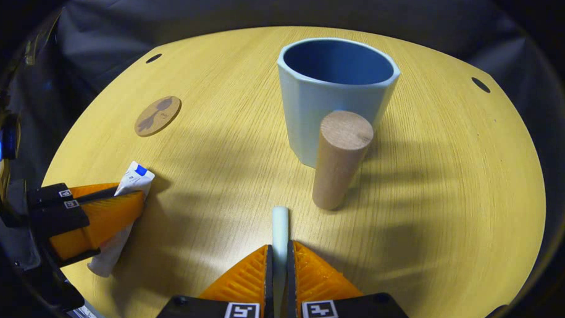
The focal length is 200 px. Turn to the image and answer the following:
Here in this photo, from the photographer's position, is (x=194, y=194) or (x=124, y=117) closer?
(x=194, y=194)

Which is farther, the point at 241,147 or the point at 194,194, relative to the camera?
the point at 241,147

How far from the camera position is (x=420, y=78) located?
0.800 feet

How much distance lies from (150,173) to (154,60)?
484 millimetres

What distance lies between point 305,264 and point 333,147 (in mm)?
85

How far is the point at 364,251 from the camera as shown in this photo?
5.22 inches

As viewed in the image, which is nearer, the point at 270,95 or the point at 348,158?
the point at 348,158

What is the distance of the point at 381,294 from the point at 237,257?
0.120m

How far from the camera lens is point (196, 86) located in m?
0.284

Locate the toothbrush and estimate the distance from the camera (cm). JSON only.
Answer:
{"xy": [280, 225], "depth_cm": 14.5}

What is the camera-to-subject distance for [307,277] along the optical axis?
3.58 inches

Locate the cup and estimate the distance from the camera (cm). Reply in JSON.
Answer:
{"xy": [338, 98], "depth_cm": 10.3}

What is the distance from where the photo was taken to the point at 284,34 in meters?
0.369

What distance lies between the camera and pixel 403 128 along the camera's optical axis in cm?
19.1

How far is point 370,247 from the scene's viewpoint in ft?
0.437

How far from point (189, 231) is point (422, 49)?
0.593 metres

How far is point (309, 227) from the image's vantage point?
0.494 feet

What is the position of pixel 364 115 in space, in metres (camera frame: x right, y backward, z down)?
(0.051, -0.113, -0.031)

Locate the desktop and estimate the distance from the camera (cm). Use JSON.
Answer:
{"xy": [439, 188], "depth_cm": 14.9}

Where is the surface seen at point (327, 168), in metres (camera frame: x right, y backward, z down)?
(0.022, -0.094, 0.005)
